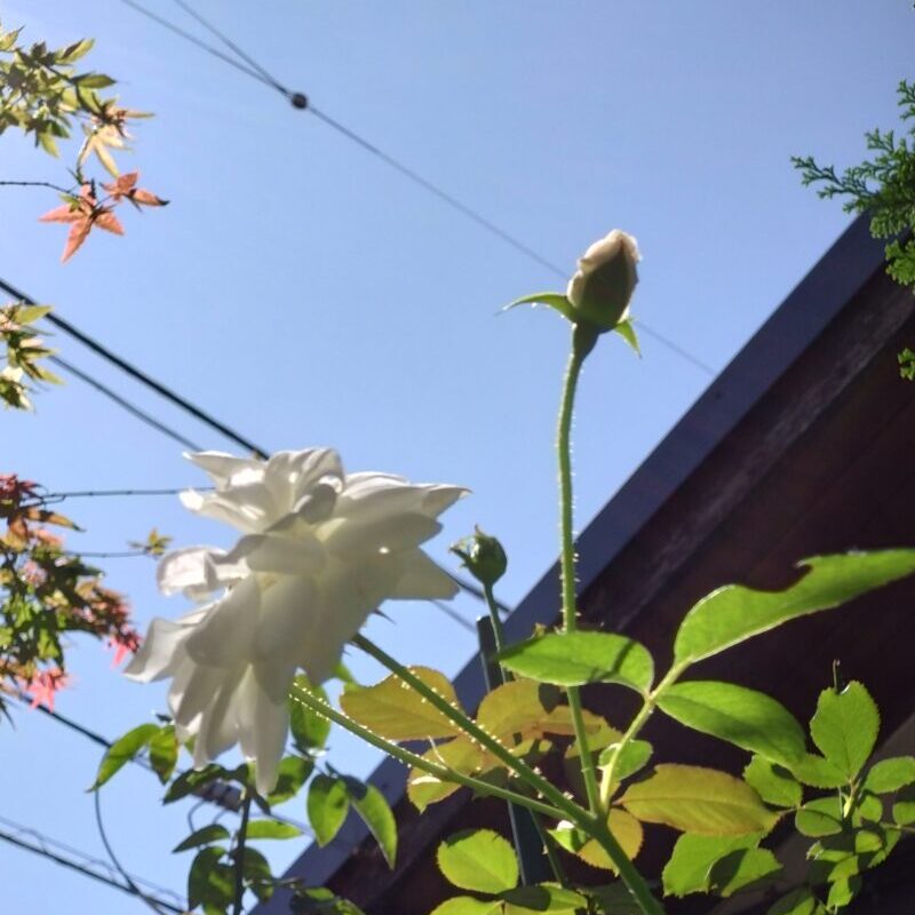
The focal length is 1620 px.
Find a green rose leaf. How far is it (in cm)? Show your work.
Location: (699, 802)
Endpoints: (626, 790), (778, 816)
Span in pixels = √((778 - 626)² + (816 - 790)²) = 154 px
True span ≈ 5.4 cm
Distance from the camera = focal length × true span / span in pixels = 1620 × 5.4 / 154 = 56.8 cm
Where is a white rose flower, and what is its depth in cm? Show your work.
Location: (283, 589)
Endpoints: (176, 730), (379, 476)
Span in pixels = √((379 - 176)² + (730 - 476)²) = 325 px
True span ≈ 10.1 cm
Distance from the camera = focal length × true span / span in pixels = 1620 × 10.1 / 325 = 50.3 cm
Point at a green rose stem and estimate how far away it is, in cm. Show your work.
Location: (566, 536)
Endpoints: (573, 327), (594, 811)
Span in pixels = √((594 - 573)² + (811 - 327)²) = 484 px
True span ≈ 15.6 cm
Distance from the camera = focal length × true span / span in pixels = 1620 × 15.6 / 484 = 52.2 cm
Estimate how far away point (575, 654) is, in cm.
47.2
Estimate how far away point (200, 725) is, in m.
0.504
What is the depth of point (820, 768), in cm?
61.1
